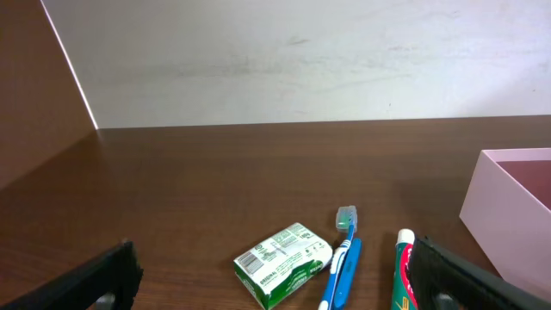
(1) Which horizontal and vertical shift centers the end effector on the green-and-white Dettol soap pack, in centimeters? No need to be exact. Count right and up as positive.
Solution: +0, -13
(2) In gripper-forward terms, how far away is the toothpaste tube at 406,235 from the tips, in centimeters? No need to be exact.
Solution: 15
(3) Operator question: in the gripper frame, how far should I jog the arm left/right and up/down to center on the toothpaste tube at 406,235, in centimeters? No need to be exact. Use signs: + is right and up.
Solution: +14, -13
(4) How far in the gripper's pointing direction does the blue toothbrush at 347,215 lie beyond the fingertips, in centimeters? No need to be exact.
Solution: 20
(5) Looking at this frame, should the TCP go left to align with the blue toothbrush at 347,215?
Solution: no
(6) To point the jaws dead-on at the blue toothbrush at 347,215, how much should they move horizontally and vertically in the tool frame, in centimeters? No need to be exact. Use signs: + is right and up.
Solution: +8, -14
